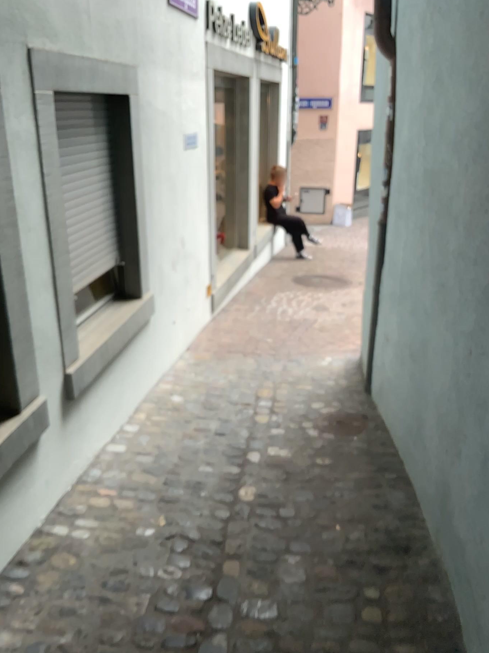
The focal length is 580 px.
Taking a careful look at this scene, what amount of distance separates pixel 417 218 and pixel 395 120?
2.28 ft

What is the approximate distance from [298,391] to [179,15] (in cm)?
277

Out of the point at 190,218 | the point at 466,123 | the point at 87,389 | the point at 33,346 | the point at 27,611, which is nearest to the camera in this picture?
the point at 466,123

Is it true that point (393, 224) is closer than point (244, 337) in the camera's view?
Yes

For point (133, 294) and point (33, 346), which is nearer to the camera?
point (33, 346)

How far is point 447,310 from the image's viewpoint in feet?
7.08

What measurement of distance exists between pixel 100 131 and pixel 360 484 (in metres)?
2.24

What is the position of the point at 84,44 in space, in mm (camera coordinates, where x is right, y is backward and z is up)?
(-721, -2588, 1267)

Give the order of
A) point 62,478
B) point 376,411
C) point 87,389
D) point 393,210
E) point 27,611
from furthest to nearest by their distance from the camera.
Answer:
point 376,411, point 393,210, point 87,389, point 62,478, point 27,611

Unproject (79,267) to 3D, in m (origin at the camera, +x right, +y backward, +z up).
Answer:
(-0.82, -2.89, 0.29)

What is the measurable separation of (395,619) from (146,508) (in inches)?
44.6

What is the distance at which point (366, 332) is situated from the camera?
3.72 m

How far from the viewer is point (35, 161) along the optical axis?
2.22 m

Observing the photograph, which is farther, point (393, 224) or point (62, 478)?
point (393, 224)

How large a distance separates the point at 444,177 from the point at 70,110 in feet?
5.58

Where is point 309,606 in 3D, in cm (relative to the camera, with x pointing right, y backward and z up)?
(23, -206, -98)

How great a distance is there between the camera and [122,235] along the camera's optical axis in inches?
134

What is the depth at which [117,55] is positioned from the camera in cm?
296

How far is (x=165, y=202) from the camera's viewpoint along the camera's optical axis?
403 cm

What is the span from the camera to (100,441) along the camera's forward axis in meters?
3.09

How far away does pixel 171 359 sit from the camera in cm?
433

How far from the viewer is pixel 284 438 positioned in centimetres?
326

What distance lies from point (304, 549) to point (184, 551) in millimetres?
476
